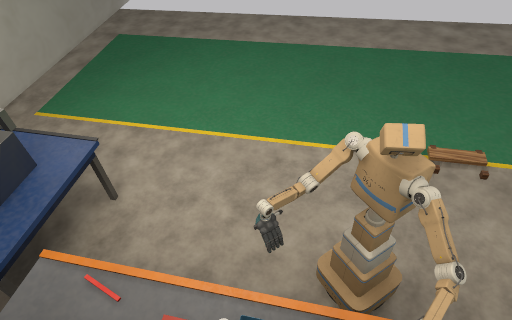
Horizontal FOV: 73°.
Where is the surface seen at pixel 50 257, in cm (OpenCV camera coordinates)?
(-125.9, 59.7, 214.1)

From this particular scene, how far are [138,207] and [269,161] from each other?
1.444m

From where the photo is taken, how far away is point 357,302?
2529 millimetres

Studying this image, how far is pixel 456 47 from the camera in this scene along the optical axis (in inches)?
207.53

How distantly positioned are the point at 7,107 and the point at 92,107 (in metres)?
1.252

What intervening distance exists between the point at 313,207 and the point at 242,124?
58.07 inches

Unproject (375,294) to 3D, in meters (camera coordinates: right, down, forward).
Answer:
(0.876, 0.986, 2.561)

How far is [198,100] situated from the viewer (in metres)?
4.704

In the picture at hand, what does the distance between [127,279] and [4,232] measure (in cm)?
113.8

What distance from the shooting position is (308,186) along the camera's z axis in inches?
78.48

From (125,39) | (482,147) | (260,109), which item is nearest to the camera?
(482,147)

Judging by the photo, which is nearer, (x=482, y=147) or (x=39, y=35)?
(x=482, y=147)

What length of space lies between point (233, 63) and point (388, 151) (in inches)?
159.60

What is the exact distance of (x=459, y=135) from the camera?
394.0 cm

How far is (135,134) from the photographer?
14.097 feet

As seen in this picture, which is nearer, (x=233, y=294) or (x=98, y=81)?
(x=233, y=294)

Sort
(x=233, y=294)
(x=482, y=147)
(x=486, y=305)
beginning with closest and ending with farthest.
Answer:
(x=233, y=294), (x=486, y=305), (x=482, y=147)

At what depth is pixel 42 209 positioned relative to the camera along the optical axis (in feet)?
8.511

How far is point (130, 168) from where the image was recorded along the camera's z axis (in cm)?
389.3

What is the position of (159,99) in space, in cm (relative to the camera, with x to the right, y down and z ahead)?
(-131.9, -82.7, 477.4)

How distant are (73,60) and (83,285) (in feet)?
15.707

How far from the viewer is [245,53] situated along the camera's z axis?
5.509 meters
